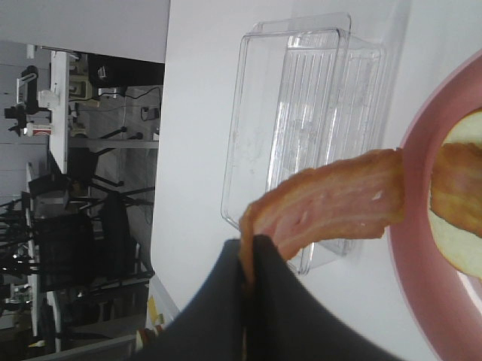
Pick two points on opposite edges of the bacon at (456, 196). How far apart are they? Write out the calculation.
True span ≈ 4.6 cm
Edges: (456, 143), (456, 226)
Span in the image = 226 − 143 = 83 px
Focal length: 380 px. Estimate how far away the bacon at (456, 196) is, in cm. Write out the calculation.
Depth = focal length × true span ÷ span in the image = 380 × 4.6 ÷ 83 = 21.1 cm
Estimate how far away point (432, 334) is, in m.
0.22
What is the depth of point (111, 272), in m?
2.50
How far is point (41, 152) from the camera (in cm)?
513.2
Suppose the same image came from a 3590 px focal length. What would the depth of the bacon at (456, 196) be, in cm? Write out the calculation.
Depth = focal length × true span ÷ span in the image = 3590 × 4.6 ÷ 83 = 199.0 cm
